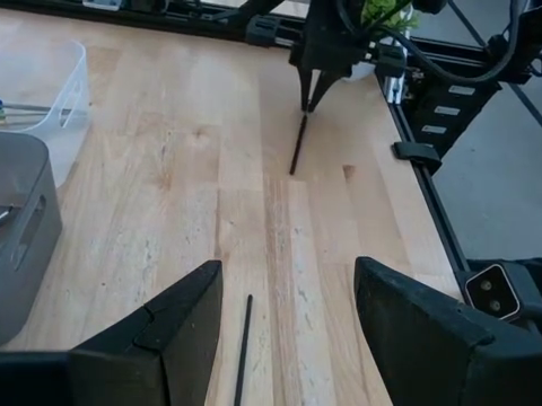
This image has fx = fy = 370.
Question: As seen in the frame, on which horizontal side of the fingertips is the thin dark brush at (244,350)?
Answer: left

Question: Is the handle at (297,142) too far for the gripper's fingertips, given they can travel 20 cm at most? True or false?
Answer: true

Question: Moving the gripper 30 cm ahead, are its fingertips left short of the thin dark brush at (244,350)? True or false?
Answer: false

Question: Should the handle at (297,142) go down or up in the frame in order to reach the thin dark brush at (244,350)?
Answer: down

